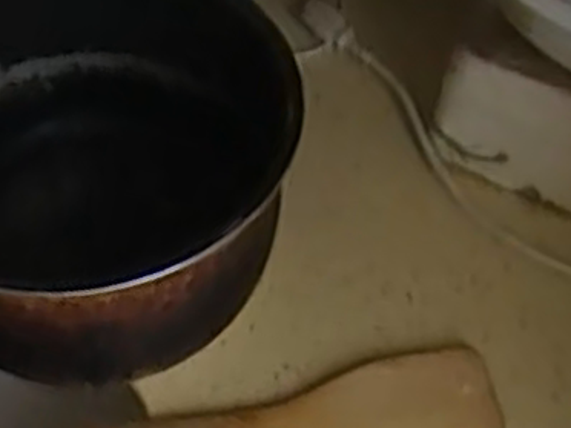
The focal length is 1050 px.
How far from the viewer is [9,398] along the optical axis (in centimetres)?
85.1

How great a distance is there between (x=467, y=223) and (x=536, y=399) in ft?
0.371

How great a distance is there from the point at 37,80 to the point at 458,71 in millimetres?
260

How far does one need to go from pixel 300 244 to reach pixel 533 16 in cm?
18.7

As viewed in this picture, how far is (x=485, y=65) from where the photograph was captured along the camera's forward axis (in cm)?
60.7

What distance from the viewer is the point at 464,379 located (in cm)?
57.6

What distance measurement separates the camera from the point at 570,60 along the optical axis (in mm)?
564

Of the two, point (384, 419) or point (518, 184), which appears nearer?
point (384, 419)

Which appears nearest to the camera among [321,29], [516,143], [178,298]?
[178,298]

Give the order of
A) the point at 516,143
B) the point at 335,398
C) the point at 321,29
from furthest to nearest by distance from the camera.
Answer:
the point at 321,29 → the point at 516,143 → the point at 335,398

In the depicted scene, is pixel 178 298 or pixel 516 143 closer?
pixel 178 298

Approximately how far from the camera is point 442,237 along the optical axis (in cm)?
64.0

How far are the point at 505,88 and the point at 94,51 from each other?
0.250 m

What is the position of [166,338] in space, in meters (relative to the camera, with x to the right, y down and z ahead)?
(-0.062, 0.065, 0.547)

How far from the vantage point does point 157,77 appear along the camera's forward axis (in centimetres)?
65.7

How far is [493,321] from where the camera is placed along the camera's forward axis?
2.027ft

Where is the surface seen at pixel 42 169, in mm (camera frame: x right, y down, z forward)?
(-157, -29, 666)

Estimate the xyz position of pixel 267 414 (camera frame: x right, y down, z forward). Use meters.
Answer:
(-0.010, 0.108, 0.569)

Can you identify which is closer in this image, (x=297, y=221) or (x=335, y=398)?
(x=335, y=398)

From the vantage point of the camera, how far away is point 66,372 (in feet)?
1.768

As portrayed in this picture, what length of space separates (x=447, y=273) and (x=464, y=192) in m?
0.063

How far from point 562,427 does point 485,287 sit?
90 mm

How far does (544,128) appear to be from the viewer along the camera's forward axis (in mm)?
610
